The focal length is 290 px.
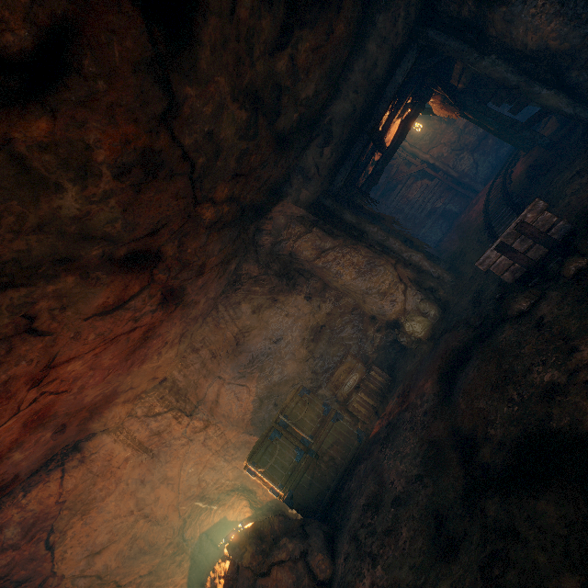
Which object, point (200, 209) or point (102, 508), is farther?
point (102, 508)

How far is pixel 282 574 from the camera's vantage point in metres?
4.48

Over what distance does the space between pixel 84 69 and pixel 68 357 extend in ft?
12.2

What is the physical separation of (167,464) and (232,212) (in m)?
7.28

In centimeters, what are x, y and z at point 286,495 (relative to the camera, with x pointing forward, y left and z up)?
(579, 15, -397)

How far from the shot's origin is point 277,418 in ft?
21.7

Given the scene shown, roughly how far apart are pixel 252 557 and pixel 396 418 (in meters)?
3.48

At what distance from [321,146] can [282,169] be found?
1.44m

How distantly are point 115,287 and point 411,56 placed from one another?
813cm

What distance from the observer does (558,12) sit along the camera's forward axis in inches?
208

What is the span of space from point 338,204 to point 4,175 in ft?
23.0

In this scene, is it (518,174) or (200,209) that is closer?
(200,209)

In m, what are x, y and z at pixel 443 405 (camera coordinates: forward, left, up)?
(4.59, -2.33, -1.74)

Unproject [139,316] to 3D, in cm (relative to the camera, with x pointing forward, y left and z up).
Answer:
(505, 266, -39)

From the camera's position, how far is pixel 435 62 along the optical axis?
717cm

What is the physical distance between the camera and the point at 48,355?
390 centimetres

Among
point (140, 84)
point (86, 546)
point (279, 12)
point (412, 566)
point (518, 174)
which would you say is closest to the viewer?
point (140, 84)

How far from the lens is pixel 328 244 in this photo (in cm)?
795

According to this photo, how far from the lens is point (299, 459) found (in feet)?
20.0

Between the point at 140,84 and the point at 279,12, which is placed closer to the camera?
the point at 140,84

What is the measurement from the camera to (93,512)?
6770 mm

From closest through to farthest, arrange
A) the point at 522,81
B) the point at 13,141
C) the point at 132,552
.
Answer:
the point at 13,141
the point at 522,81
the point at 132,552

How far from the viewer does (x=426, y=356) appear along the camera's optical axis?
6.12m
